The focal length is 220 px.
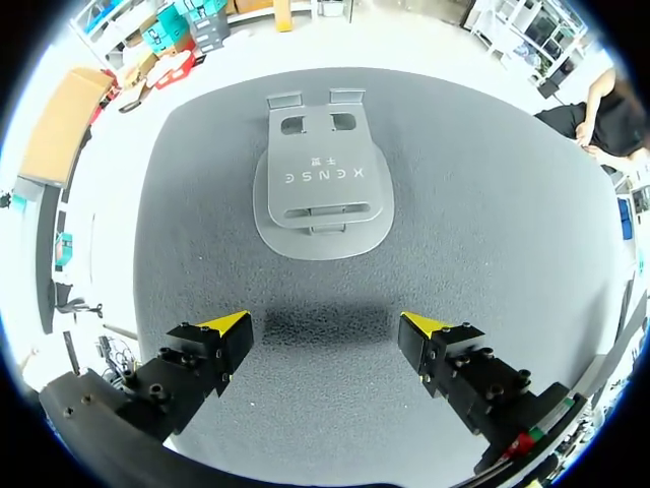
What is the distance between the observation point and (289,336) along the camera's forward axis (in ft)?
0.366

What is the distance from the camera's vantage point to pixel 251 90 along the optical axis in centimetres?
13.8

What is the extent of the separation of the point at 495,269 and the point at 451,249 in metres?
0.044

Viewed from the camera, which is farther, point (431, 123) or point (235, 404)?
point (431, 123)

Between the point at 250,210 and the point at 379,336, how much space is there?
0.106 meters

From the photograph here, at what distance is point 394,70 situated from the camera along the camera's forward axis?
0.143m

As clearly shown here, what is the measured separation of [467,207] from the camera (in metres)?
0.123

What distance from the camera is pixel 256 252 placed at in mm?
119

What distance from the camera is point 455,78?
14.4cm

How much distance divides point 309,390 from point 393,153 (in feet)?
0.524

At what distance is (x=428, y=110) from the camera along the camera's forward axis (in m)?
0.135

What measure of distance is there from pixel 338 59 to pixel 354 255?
176 millimetres

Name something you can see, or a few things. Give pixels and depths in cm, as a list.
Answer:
- grey metal phone stand (323,189): 10.3 cm

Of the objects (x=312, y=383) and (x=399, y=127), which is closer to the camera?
(x=312, y=383)

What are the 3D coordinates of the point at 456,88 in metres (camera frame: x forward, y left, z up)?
(0.142, -0.126, 0.145)

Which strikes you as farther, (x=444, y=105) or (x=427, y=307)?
(x=444, y=105)

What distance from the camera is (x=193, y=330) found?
6.8 centimetres

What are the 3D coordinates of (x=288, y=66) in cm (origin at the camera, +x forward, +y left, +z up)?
(14.4, 3.4, 15.3)
